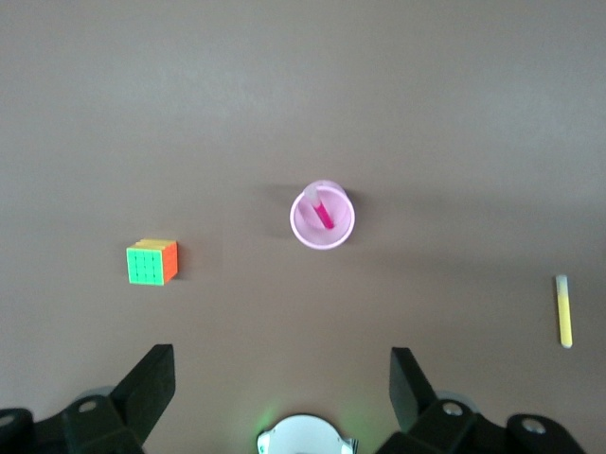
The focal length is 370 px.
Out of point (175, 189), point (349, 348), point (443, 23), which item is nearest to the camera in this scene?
point (443, 23)

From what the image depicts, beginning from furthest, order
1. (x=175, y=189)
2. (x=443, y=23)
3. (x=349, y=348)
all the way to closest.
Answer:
1. (x=349, y=348)
2. (x=175, y=189)
3. (x=443, y=23)

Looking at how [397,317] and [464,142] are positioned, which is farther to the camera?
[397,317]

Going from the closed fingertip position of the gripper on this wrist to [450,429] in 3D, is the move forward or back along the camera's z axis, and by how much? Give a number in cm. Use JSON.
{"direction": "back", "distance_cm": 6.9}

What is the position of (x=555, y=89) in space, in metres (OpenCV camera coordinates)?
(0.370, -0.210, 0.539)

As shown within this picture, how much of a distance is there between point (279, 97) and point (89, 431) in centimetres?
54.5

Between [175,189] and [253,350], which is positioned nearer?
[175,189]

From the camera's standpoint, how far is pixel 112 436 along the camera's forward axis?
8.5 cm

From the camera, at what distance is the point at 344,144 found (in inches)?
22.90

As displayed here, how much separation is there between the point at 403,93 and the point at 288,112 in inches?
7.05

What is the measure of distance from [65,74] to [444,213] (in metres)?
0.65

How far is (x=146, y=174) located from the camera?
2.026ft

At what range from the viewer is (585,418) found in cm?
66.9

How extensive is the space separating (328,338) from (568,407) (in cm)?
45.8

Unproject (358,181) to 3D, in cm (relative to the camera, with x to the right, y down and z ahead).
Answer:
(8.5, -8.1, 59.4)

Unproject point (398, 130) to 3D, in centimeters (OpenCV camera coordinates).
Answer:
(14.4, -15.6, 57.0)

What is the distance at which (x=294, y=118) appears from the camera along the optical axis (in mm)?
578

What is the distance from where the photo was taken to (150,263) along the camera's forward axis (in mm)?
594

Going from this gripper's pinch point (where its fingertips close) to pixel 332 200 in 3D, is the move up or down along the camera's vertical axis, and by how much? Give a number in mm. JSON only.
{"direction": "up", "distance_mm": 112}

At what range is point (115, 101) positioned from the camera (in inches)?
23.27

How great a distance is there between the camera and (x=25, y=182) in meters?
0.64

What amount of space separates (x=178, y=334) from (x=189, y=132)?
371 mm

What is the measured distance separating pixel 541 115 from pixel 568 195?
0.14 metres

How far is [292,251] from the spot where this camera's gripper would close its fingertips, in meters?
0.47

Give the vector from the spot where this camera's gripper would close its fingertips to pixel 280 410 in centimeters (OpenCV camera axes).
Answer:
(-3.8, 28.8, 55.0)

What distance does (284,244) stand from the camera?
24.81 inches
